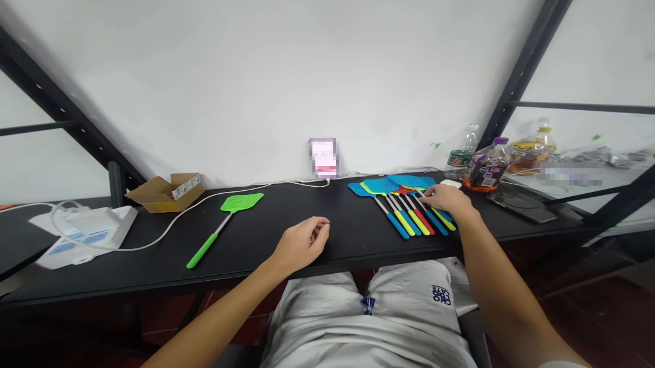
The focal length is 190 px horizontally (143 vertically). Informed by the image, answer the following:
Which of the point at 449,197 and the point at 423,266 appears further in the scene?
the point at 423,266

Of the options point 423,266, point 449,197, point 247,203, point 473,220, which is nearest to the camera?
point 473,220

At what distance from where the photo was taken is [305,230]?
323 mm

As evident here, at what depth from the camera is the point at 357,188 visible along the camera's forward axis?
58.8cm

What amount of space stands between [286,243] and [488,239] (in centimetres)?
35.0

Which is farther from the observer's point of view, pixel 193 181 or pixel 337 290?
pixel 193 181

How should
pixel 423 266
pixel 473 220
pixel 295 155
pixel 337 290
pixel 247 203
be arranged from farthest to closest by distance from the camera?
1. pixel 295 155
2. pixel 247 203
3. pixel 423 266
4. pixel 337 290
5. pixel 473 220

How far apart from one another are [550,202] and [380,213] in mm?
480

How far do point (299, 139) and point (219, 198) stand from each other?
13.55 inches

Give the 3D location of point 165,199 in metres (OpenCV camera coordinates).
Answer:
(-0.422, 0.053, 0.546)

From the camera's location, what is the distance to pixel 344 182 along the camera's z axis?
0.669 meters

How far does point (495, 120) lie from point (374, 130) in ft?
1.312

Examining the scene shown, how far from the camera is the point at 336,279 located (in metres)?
0.484

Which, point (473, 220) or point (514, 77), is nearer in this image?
point (473, 220)

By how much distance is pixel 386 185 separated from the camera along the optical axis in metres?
0.582

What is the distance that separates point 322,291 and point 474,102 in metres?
0.831

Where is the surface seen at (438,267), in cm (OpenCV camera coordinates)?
(29.7, 29.6, 47.8)

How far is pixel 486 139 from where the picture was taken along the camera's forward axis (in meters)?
0.613

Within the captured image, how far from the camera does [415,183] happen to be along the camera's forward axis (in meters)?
0.577

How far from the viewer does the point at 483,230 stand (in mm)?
315

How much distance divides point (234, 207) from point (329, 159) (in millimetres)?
332

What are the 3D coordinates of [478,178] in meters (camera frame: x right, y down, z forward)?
(0.431, -0.021, 0.498)

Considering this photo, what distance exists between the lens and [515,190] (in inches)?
29.98
